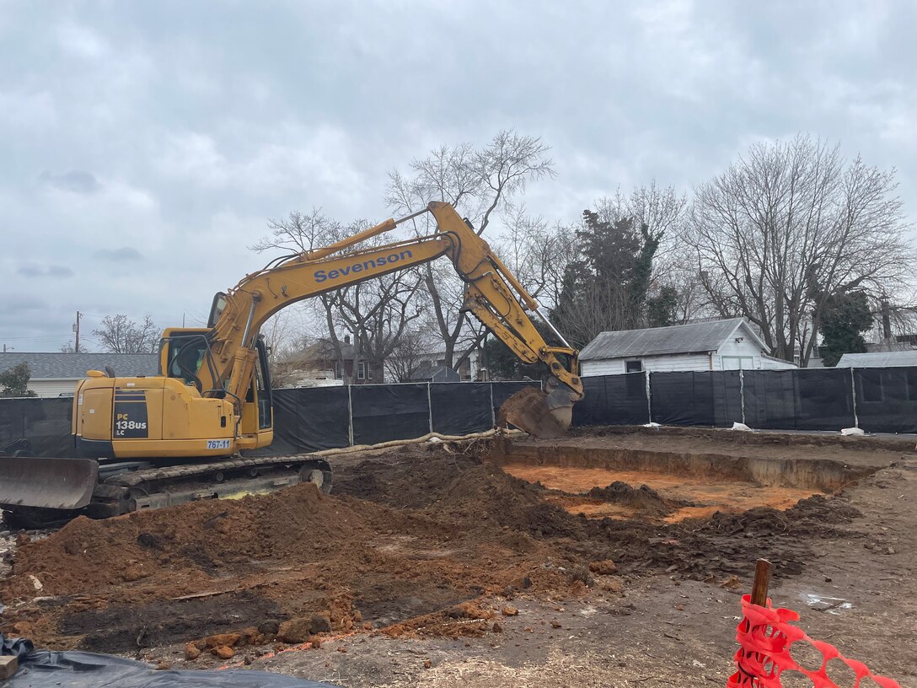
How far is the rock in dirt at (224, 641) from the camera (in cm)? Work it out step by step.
Opposite edges: (204, 641), (239, 639)
Real size ≈ 23.6 cm
Size in pixels = √((239 − 204)² + (641 − 639)²) = 35 px
Focal length ≈ 680 px
Depth = focal length × real size / size in pixels = 680 × 23.6 / 35 = 458.5 cm
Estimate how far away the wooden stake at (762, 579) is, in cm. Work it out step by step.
Opposite edges: (764, 558), (758, 605)
Real size ≈ 17.4 cm
Size in pixels = √((764 − 758)² + (605 − 558)²) = 47 px
Depth = focal length × real size / size in pixels = 680 × 17.4 / 47 = 251.7 cm
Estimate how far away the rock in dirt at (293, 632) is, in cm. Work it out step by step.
Opposite edges: (276, 635), (311, 635)
Real size ≈ 24.2 cm
Size in pixels = 311 − 276 = 35 px
Depth = focal length × real size / size in pixels = 680 × 24.2 / 35 = 470.2 cm
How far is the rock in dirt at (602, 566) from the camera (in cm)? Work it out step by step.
Opposite edges: (588, 568), (617, 566)
Real size ≈ 26.8 cm
Size in pixels = √((617 − 588)² + (568 − 566)²) = 29 px
Depth = focal length × real size / size in pixels = 680 × 26.8 / 29 = 628.4 cm
